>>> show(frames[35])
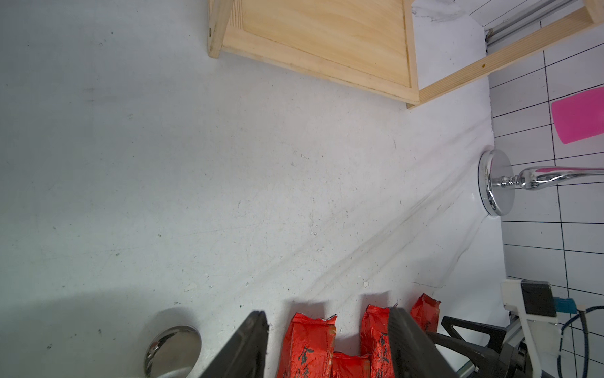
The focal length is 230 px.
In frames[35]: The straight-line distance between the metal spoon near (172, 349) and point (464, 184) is 0.527 meters.
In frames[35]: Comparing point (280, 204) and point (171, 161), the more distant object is point (280, 204).
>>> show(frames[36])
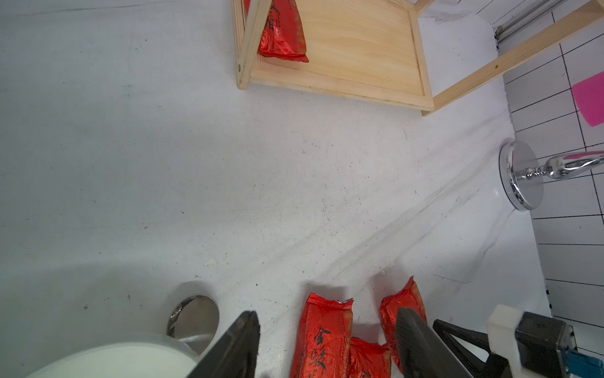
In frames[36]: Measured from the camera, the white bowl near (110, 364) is 0.138 meters away.
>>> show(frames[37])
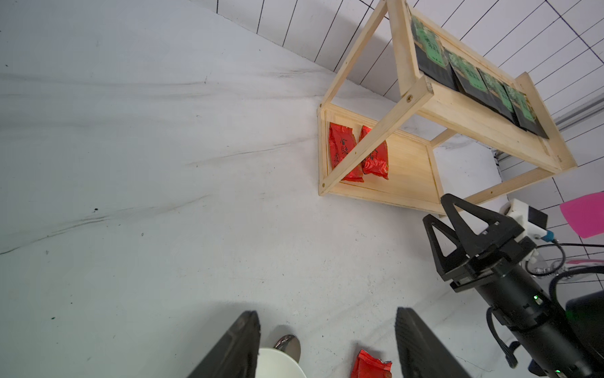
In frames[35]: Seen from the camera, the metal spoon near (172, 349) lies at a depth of 0.175 meters.
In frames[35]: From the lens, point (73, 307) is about 0.168 meters away.
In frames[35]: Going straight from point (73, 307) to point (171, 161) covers 0.112 meters.
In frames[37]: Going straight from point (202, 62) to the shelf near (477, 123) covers 0.410 meters.
